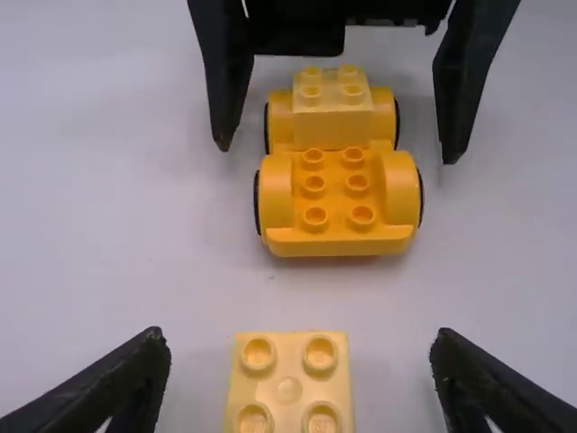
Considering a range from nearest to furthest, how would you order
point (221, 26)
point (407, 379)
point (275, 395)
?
point (275, 395) < point (407, 379) < point (221, 26)

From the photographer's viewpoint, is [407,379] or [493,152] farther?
[493,152]

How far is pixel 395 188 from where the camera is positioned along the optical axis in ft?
0.40

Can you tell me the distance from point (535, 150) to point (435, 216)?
0.07 m

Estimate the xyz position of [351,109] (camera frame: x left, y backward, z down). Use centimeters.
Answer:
(-2.1, -13.8, -4.3)

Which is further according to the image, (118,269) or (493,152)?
(493,152)

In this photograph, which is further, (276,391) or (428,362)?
(428,362)

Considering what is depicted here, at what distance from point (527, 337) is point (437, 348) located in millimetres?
46

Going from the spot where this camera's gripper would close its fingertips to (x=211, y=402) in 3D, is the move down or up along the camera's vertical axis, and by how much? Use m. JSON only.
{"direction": "down", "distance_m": 0.022}

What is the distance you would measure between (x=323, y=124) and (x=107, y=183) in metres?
0.11

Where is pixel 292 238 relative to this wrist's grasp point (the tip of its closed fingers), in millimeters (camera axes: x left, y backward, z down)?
(2, -27, -28)

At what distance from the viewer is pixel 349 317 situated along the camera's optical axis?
0.12 m

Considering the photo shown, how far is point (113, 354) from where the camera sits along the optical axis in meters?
0.07

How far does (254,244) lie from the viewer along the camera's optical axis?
0.15 m

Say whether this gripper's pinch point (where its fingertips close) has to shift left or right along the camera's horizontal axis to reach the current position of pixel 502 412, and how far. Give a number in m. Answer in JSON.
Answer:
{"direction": "right", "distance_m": 0.037}

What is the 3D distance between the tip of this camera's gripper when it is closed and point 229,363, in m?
0.03

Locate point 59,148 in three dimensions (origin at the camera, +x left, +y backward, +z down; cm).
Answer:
(13.5, -19.8, -4.1)

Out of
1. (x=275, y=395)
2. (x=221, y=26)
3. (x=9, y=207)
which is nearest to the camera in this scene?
(x=275, y=395)

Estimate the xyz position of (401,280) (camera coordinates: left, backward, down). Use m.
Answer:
(-0.039, -0.132, 0.023)

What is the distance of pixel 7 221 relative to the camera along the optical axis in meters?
0.16

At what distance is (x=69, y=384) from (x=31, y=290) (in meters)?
0.10

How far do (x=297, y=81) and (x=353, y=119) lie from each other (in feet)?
0.11

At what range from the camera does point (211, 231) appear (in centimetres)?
15.2

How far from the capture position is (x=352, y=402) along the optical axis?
8.8 centimetres

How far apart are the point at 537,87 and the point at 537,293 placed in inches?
5.94

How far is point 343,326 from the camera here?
0.12m

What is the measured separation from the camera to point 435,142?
0.18 metres
